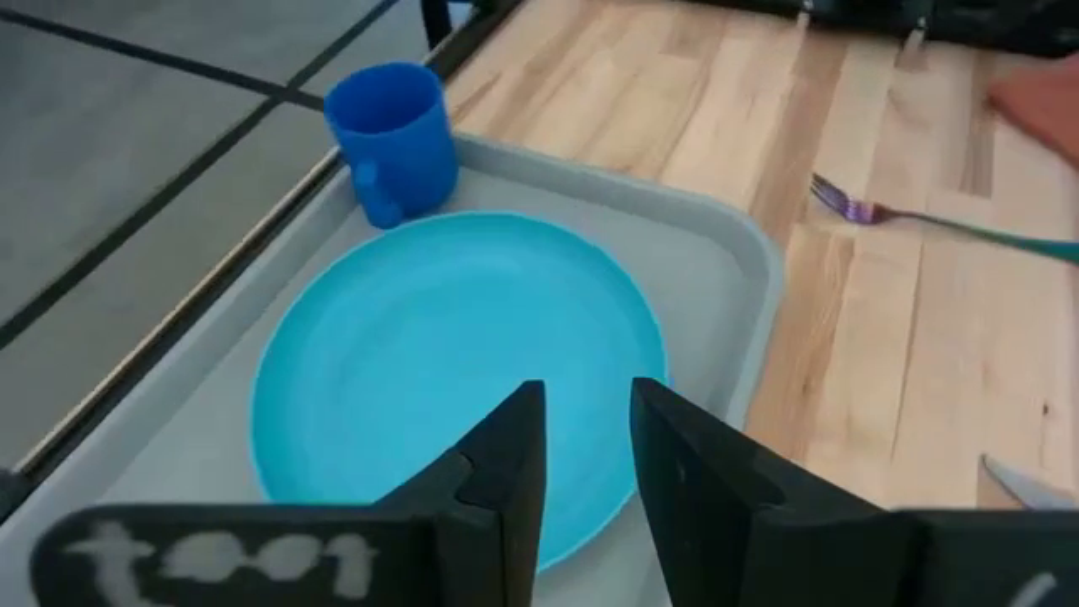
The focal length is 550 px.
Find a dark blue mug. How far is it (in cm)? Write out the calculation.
Location: (402, 159)
Edge pixels: (348, 160), (448, 120)
Size in the image = √((448 − 348)² + (160 − 120)²) = 108 px
True size ≈ 8.0 cm
Depth = focal length × true size ÷ size in the image = 550 × 8.0 ÷ 108 = 40.7 cm
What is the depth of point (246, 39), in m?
2.488
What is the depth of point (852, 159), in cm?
47.1
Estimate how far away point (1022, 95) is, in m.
0.492
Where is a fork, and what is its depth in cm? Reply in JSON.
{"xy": [867, 213], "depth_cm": 43.2}
